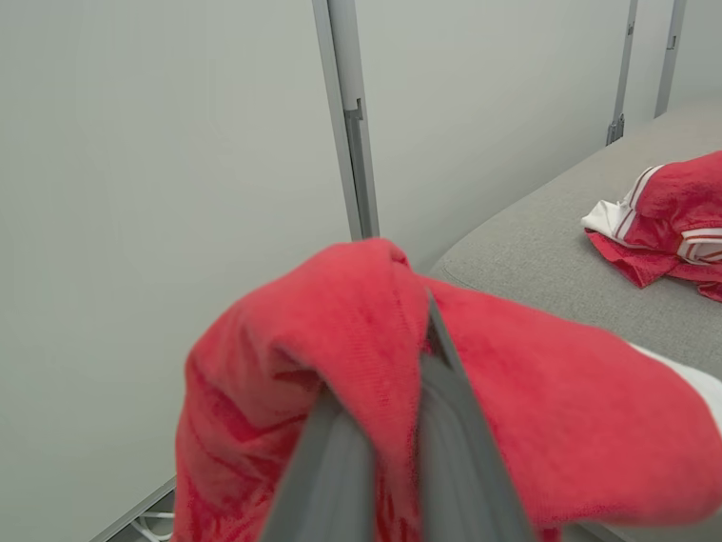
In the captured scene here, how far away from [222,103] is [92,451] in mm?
459

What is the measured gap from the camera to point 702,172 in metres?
0.404

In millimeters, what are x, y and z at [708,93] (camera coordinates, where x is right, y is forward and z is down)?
(981, 1207, -504)

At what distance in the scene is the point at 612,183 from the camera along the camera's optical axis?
0.658m

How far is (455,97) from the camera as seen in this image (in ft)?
2.872

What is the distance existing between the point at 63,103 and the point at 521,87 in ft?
2.921

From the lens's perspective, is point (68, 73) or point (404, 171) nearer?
point (68, 73)

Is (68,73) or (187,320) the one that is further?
(187,320)

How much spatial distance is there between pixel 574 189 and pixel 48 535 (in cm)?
83.9

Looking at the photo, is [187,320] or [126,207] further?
[187,320]

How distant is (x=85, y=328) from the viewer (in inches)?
21.76

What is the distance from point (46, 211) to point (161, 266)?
0.445 ft

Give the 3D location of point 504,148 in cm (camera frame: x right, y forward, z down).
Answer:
(33.2, 105.1, -28.6)

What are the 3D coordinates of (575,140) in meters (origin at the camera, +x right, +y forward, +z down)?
(0.623, 1.299, -0.382)

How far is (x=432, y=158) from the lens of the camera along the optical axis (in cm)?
89.0

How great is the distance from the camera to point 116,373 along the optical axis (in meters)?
0.595

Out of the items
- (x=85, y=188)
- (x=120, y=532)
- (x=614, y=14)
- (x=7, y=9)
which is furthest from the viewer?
(x=614, y=14)

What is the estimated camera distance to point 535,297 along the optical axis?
0.497 metres

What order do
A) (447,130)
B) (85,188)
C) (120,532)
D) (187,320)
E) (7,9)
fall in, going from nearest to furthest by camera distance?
(7,9), (85,188), (187,320), (120,532), (447,130)

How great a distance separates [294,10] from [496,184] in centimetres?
63.8

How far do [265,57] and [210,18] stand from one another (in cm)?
8.0

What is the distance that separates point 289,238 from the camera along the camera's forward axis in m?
0.717

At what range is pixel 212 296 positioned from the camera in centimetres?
65.5
